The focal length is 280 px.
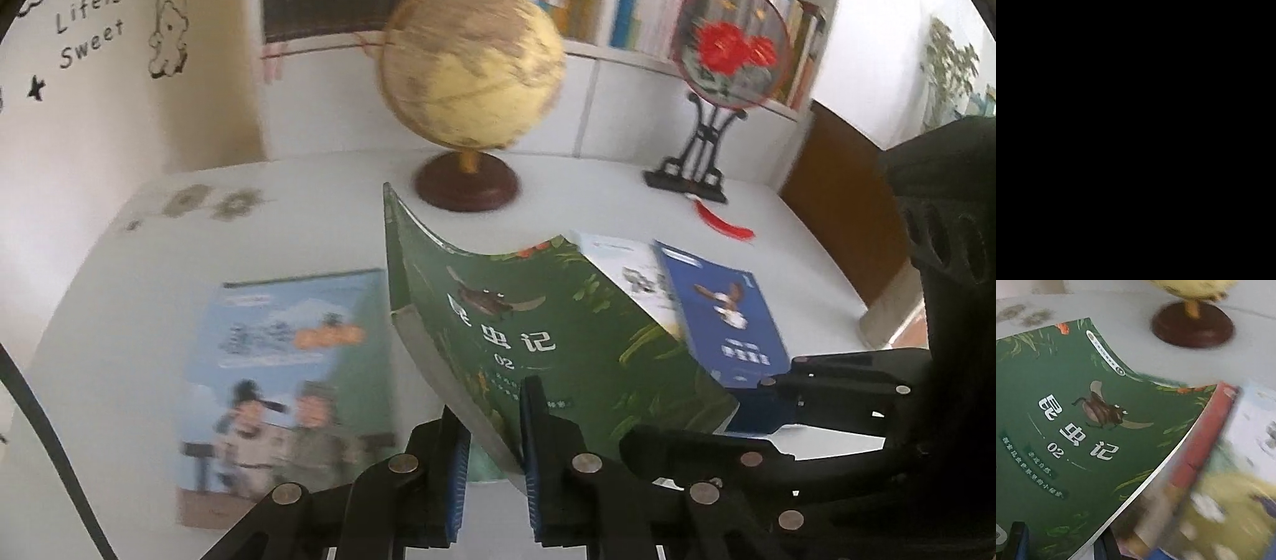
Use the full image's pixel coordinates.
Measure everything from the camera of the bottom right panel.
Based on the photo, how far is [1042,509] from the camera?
0.128 meters

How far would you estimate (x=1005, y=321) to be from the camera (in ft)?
1.881

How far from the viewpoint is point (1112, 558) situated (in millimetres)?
91

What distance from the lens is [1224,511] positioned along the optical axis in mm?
223

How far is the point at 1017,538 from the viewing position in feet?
0.310

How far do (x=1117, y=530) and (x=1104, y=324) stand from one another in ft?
1.209

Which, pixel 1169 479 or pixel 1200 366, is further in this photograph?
pixel 1200 366

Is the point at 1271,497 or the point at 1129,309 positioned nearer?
the point at 1271,497

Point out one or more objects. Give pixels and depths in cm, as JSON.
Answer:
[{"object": "green insect book", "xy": [1035, 433], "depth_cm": 15.6}]

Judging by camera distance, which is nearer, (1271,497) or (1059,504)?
(1059,504)

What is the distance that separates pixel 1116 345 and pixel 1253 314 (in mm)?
273

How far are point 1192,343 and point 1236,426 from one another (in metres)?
0.176

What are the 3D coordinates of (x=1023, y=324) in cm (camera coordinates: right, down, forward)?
(-22.4, -20.8, 54.1)

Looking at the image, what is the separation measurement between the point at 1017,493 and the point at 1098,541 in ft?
0.175

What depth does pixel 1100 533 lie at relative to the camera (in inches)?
4.28

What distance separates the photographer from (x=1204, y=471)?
25.1cm

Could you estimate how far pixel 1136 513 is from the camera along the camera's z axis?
241mm

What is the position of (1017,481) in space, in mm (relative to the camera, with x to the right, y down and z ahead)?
(-61, 31, 135)
